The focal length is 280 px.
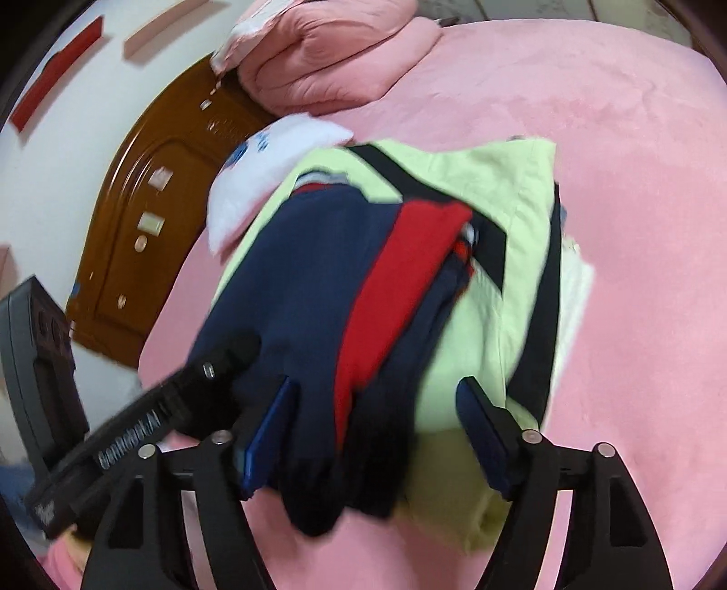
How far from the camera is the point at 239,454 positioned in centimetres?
6.5

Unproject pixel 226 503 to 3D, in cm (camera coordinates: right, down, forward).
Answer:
(-3.2, 4.4, 4.6)

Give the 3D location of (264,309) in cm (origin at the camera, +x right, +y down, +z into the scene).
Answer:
(-5.5, -0.1, 14.1)

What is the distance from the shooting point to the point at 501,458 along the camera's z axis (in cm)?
6.8

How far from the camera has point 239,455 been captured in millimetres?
65

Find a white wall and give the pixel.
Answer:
[91, 90]

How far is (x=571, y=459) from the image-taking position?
58 mm

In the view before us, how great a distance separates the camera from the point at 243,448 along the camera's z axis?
0.067 m

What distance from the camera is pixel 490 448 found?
77 millimetres

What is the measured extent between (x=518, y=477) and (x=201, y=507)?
8.2 cm

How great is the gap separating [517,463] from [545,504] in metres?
0.021

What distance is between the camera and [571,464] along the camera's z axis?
57mm

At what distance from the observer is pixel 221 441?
0.224 feet
